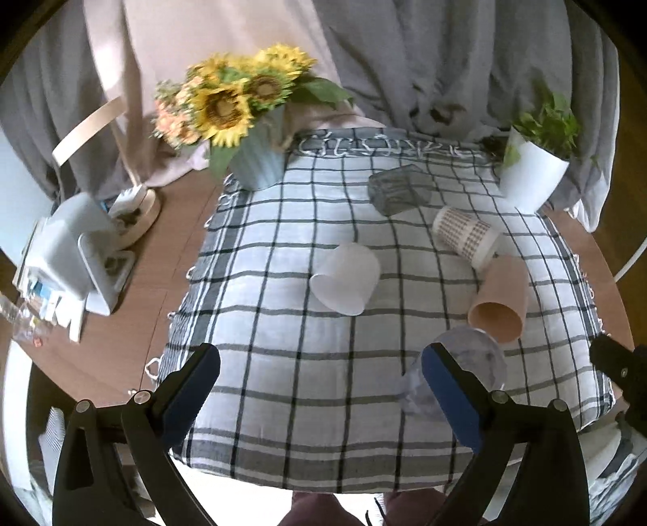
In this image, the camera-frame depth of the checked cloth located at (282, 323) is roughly twelve inches.
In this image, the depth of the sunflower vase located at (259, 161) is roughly sixteen inches.
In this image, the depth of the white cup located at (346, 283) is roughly ten inches.
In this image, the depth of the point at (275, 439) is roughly nine inches.
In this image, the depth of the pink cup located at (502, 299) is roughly eight inches.
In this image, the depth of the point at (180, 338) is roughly twelve inches.
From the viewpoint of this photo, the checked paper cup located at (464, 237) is eleven inches away.
